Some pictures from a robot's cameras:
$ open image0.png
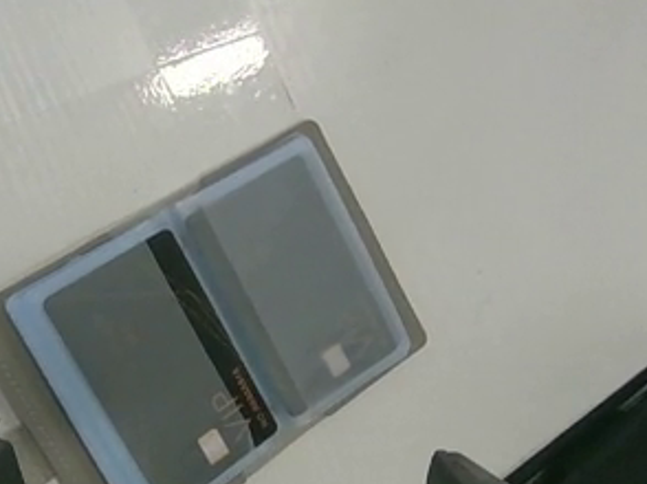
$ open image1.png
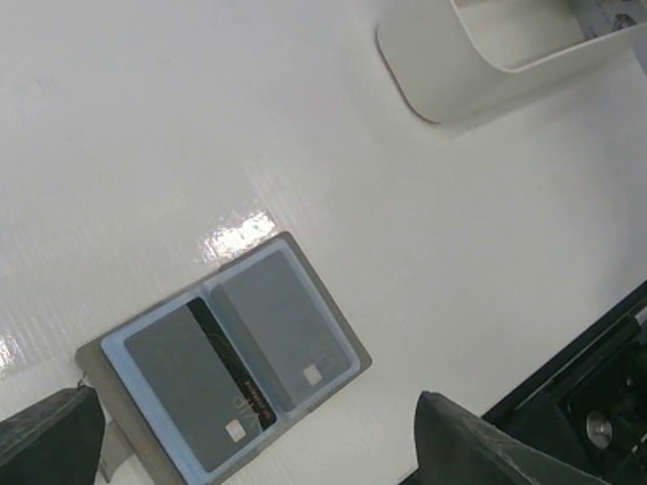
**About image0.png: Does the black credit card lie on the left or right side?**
left

